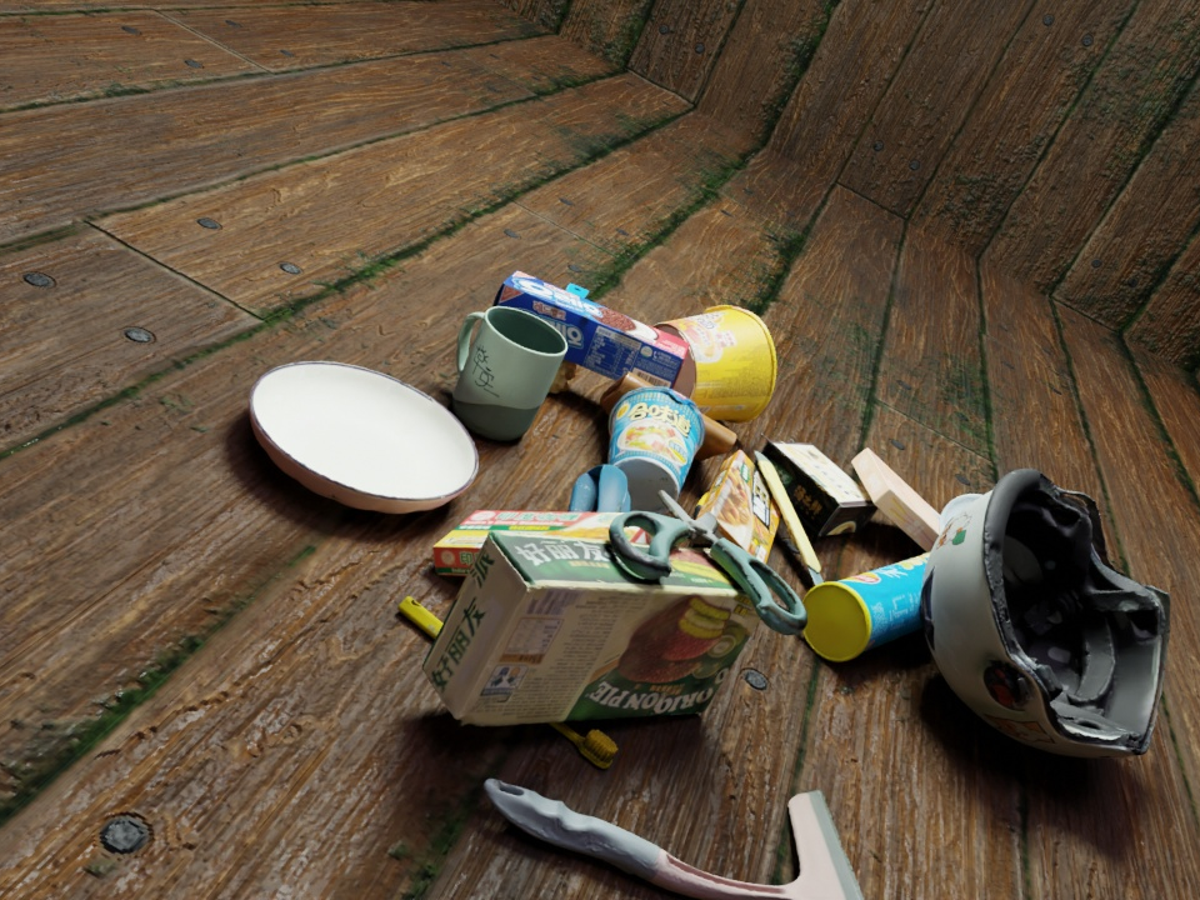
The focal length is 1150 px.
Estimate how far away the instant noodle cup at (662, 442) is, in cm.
110.6
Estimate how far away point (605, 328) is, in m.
1.179
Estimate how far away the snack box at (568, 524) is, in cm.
88.8
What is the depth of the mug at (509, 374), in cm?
109.6
